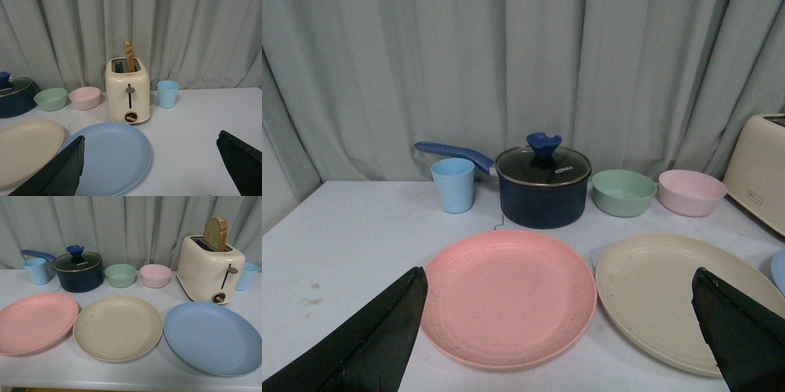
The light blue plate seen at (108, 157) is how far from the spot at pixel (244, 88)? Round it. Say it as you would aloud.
sixty-eight centimetres
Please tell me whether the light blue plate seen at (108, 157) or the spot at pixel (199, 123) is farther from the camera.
the spot at pixel (199, 123)
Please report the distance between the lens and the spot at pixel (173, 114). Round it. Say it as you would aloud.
fifty-seven centimetres
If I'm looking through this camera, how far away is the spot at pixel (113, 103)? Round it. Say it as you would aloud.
forty-eight centimetres
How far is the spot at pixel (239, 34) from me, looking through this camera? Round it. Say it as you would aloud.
fifty-nine centimetres
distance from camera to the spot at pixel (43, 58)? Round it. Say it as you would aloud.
sixty-one centimetres
